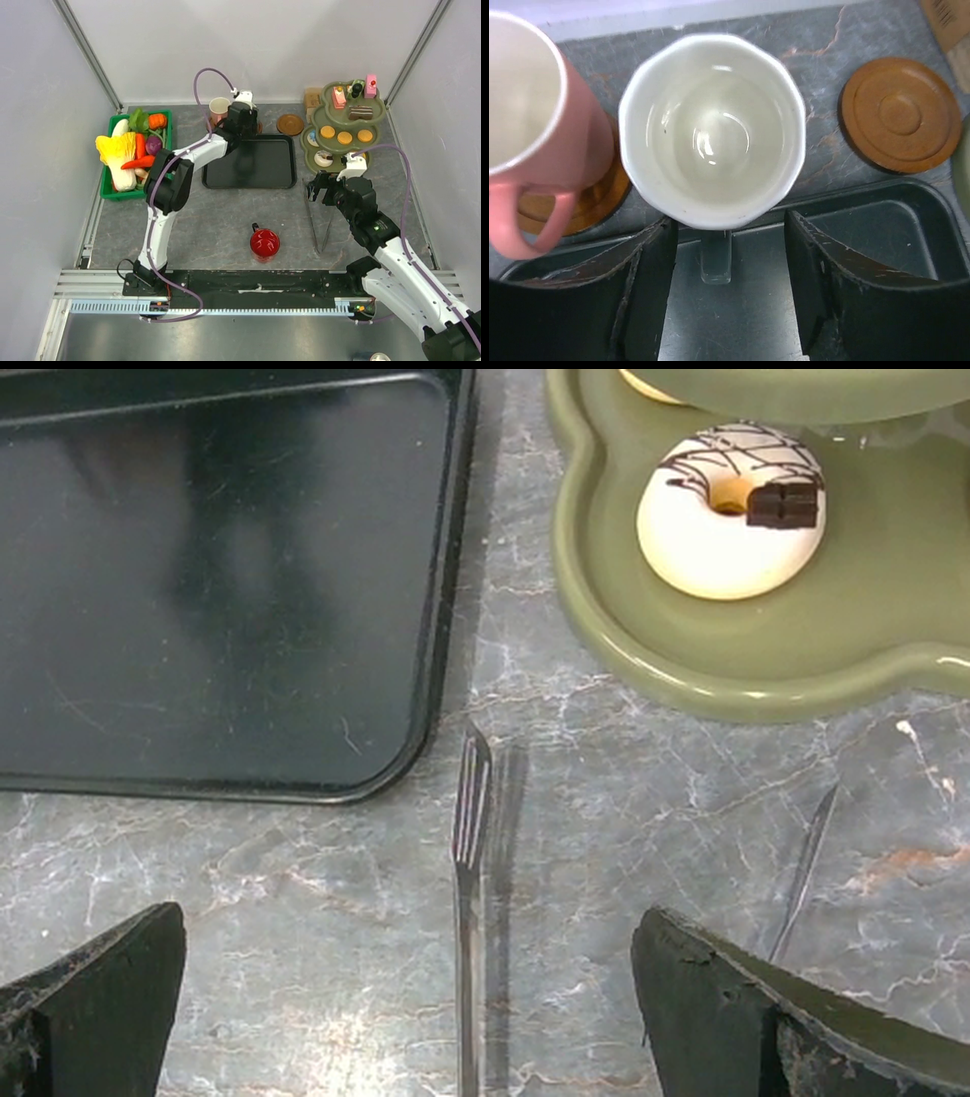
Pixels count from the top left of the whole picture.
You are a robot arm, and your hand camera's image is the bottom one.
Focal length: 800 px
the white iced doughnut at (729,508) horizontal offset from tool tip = Right by 12.2 centimetres
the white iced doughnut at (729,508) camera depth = 29.7 centimetres
